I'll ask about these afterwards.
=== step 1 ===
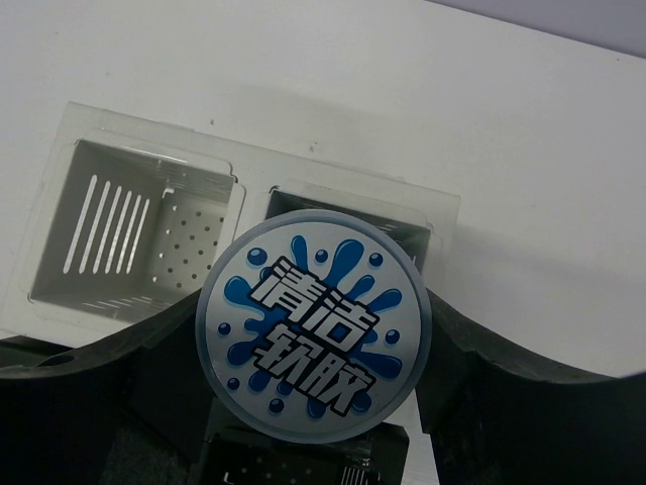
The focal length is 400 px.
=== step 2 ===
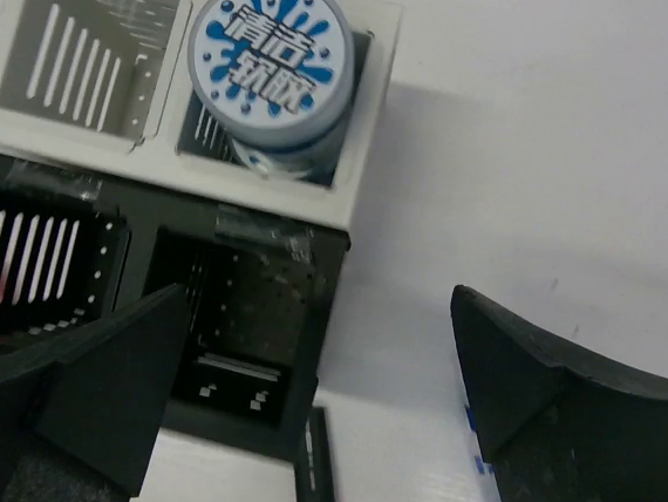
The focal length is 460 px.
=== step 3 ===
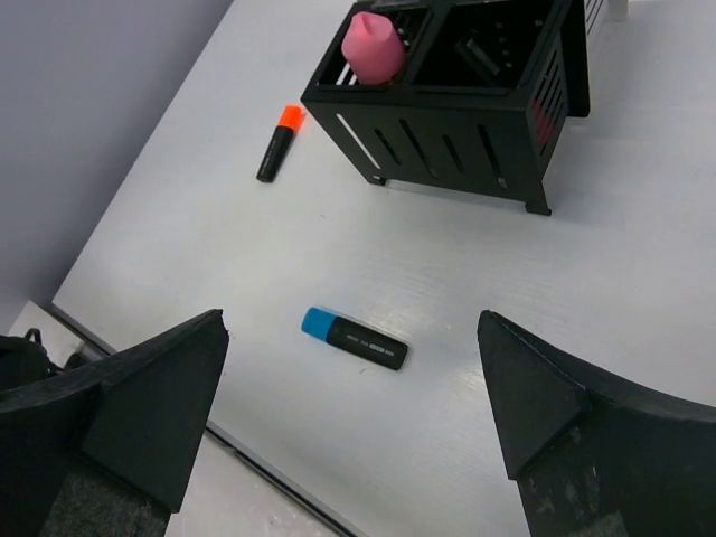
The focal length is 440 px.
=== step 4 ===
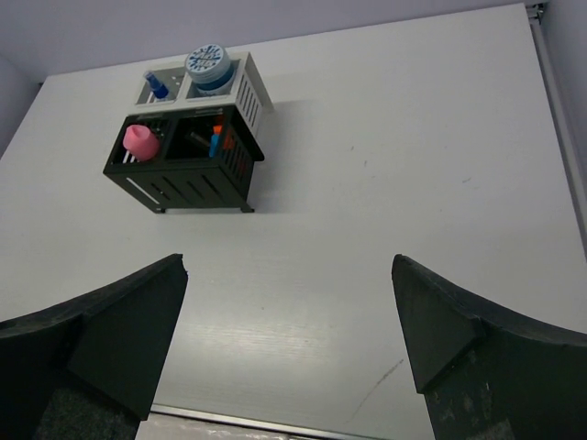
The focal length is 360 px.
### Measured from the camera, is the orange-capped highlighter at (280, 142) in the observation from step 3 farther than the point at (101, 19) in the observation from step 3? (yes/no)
No.

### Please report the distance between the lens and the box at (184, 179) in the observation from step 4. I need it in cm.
The box at (184, 179) in the observation from step 4 sits about 49.9 centimeters away.

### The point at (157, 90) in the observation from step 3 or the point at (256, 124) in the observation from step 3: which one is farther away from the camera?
The point at (157, 90) in the observation from step 3.

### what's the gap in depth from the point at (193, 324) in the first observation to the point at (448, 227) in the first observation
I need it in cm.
About 7.3 centimeters.

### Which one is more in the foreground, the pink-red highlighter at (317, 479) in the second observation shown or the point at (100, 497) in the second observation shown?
Going with the point at (100, 497) in the second observation shown.

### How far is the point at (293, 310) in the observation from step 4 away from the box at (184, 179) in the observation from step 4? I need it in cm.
Just about 23.4 centimeters.

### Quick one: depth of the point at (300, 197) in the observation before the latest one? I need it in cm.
Roughly 50.1 centimeters from the viewpoint.

